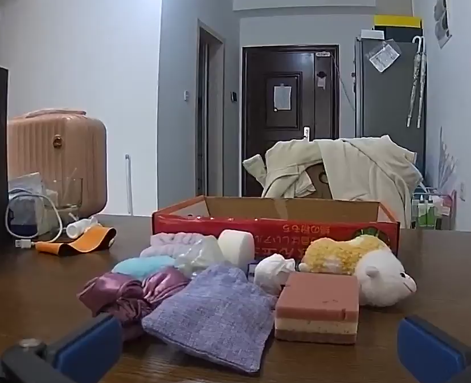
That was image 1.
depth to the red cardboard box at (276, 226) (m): 0.53
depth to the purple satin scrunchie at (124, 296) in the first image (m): 0.32
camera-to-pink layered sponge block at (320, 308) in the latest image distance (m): 0.33
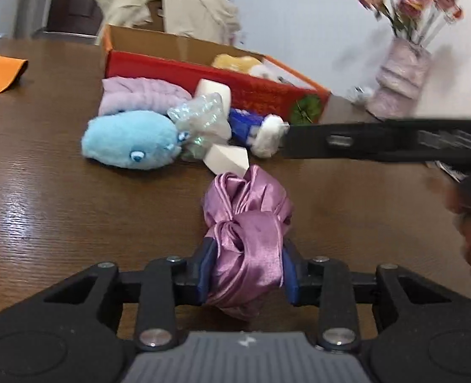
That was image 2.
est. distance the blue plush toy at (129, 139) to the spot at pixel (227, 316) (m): 0.15
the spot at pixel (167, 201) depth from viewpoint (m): 0.24
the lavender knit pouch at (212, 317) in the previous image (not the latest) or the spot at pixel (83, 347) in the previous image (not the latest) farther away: lavender knit pouch at (212, 317) in the previous image (not the latest)
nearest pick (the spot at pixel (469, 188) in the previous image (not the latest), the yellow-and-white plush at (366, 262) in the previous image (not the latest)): yellow-and-white plush at (366, 262) in the previous image (not the latest)
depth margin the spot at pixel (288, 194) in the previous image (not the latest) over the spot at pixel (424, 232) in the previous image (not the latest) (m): 0.61
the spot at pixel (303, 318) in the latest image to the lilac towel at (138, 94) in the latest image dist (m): 0.25
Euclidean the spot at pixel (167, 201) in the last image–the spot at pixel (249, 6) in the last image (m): 2.01
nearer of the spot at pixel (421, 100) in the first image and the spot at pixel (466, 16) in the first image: spot at pixel (466, 16) in the first image
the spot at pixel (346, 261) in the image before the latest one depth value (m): 0.46
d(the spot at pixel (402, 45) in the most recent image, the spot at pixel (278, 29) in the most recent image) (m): 0.98
